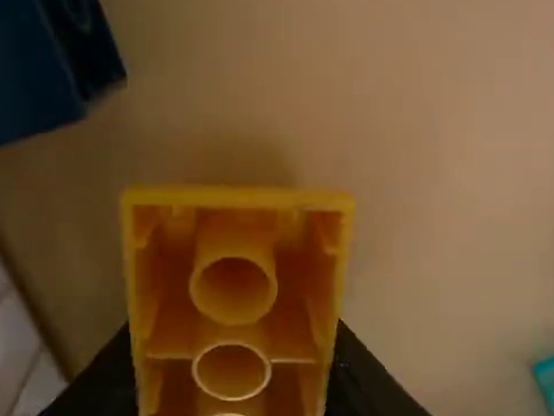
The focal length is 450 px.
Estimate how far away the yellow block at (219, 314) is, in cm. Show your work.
True size ≈ 3.1 cm
Edges: (129, 314), (338, 314)
Size in pixels = 338 - 129 = 209 px
Depth = focal length * true size / size in pixels = 450 * 3.1 / 209 = 6.7 cm
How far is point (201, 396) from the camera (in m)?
0.07
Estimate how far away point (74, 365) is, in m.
0.10
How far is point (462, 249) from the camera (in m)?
0.09
